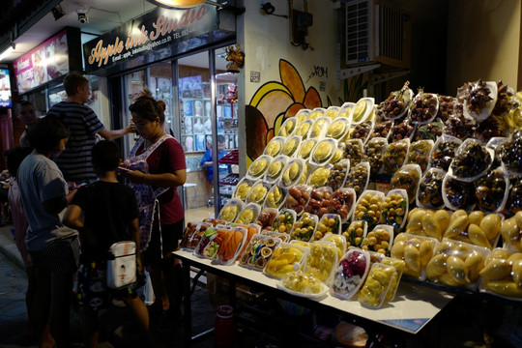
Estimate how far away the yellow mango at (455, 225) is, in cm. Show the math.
Opposite edges: (444, 237), (467, 215)
Actual span ≈ 17.7 cm
Apparent span = √((467 - 444)² + (237 - 215)²) = 32 px
Focal length ≈ 380 px
Depth = focal length · actual span / apparent span = 380 · 17.7 / 32 = 210.2 cm
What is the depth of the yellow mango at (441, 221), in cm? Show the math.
Opposite edges: (442, 209), (442, 234)
Actual span ≈ 14.8 cm
Apparent span = 234 - 209 = 25 px
Depth = focal length · actual span / apparent span = 380 · 14.8 / 25 = 225.0 cm
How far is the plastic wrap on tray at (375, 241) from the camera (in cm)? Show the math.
Opposite edges: (364, 238), (392, 245)
Actual span ≈ 17.7 cm
Apparent span = √((392 - 364)² + (245 - 238)²) = 29 px
Depth = focal length · actual span / apparent span = 380 · 17.7 / 29 = 231.9 cm
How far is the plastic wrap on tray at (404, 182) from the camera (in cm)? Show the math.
Opposite edges: (419, 166), (409, 202)
Actual span ≈ 25.6 cm
Apparent span = √((419 - 409)² + (202 - 166)²) = 37 px
Depth = focal length · actual span / apparent span = 380 · 25.6 / 37 = 262.9 cm
